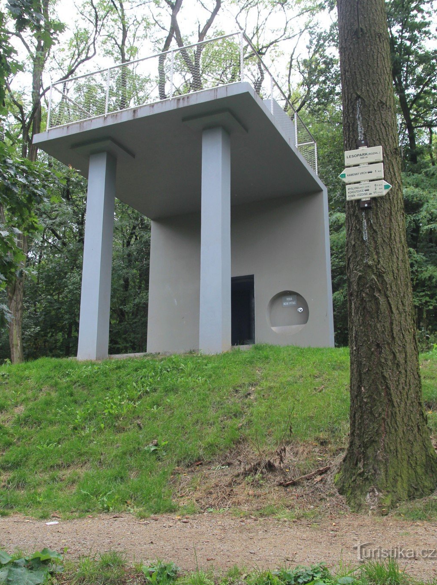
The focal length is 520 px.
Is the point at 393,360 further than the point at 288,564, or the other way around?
the point at 393,360

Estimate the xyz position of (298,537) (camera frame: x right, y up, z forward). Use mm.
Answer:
(513, -1569, 3362)

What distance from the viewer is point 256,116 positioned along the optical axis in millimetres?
9485

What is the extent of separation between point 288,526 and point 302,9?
77.4ft

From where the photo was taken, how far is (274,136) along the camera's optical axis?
10145 millimetres

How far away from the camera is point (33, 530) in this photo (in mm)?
3846

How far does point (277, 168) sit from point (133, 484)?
8.16m

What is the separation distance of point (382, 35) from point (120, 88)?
23.7 feet

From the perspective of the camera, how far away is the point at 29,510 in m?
4.65

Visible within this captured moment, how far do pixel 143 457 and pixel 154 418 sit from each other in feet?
2.84

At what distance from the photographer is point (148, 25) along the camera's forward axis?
70.0 feet

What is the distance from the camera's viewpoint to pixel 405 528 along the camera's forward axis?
10.9 feet

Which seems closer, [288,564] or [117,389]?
[288,564]

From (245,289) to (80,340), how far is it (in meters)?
5.08

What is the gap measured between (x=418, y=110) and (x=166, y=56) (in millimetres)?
13551

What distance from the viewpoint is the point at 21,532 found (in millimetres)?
3786

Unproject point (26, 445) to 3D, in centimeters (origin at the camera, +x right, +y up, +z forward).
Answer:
(-226, -180, 621)

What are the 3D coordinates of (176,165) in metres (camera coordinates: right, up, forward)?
(-0.92, 2.79, 11.42)

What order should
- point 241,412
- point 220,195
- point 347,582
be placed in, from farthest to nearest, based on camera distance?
point 220,195, point 241,412, point 347,582

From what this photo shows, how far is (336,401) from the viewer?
5659 mm

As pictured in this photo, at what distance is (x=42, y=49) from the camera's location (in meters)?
4.20

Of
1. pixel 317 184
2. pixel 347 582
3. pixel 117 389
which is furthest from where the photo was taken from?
pixel 317 184
